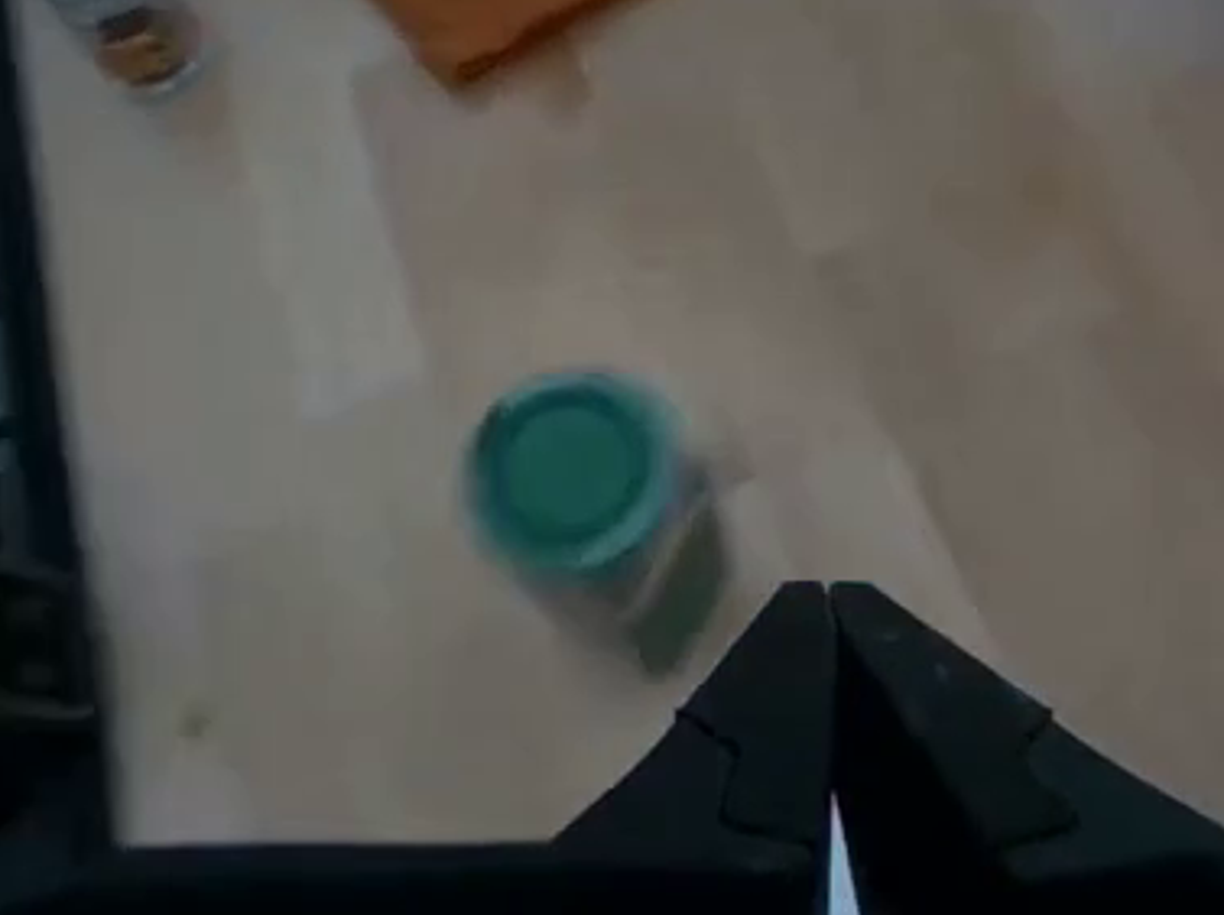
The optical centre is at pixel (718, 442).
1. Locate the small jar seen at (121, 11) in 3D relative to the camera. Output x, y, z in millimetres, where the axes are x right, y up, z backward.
(-213, 152, -365)
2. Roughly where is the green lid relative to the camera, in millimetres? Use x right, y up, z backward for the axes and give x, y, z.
(-32, -6, -211)
